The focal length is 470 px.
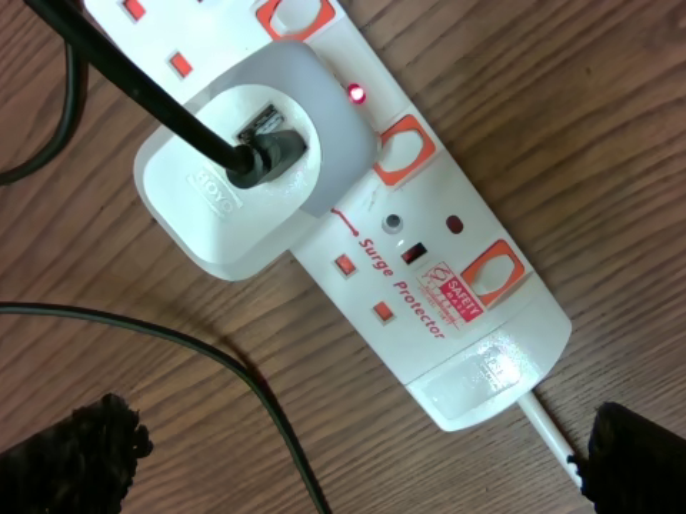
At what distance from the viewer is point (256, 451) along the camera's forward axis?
227 millimetres

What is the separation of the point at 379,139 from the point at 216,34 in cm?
6.1

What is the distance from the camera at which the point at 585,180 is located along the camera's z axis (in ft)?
0.556

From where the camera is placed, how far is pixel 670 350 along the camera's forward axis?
184 mm

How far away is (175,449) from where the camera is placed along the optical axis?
0.233m

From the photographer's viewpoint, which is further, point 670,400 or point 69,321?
point 69,321

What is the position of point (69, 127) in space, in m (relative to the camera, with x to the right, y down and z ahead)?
(-0.109, -0.052, 0.189)

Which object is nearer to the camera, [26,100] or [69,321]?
[26,100]

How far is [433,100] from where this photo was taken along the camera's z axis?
169 millimetres

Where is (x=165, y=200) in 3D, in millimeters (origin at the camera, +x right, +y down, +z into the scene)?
(-50, -16, 132)

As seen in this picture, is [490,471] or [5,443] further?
[5,443]

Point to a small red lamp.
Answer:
(356, 94)

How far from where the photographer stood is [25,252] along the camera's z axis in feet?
0.694

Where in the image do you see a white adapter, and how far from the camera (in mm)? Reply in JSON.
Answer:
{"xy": [186, 193], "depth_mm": 131}

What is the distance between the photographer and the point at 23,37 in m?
0.183

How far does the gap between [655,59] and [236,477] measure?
0.834 feet

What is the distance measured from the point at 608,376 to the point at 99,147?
23.2 centimetres

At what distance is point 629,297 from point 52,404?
0.271 metres

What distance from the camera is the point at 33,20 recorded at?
0.180m
